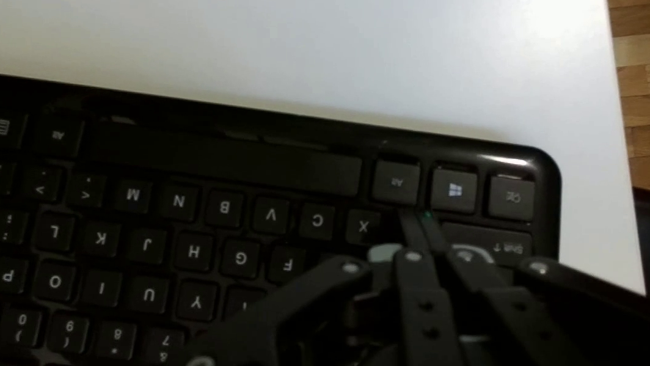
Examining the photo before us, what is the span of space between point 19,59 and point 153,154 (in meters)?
0.085

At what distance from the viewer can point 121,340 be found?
17.5cm

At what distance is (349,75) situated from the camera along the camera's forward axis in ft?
0.671

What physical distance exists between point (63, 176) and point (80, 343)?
0.067 m

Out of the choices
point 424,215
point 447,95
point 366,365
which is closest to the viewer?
point 366,365

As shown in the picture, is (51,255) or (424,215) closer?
(424,215)

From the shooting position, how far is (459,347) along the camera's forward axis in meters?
0.084

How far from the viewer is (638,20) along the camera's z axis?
918 millimetres

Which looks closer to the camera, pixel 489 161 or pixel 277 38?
pixel 489 161

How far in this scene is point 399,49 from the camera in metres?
0.205

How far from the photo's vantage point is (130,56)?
0.207 m

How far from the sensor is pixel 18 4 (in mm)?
209

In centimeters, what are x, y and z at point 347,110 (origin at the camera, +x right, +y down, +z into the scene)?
(1.0, -3.3, 20.3)

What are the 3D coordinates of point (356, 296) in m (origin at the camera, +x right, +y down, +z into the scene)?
(0.008, 0.030, 0.117)

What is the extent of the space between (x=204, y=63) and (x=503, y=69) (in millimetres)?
136

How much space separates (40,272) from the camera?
0.178 m

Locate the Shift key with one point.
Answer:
(490, 241)

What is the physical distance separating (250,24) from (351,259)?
133 mm

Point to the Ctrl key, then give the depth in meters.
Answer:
(512, 198), 0.181 meters
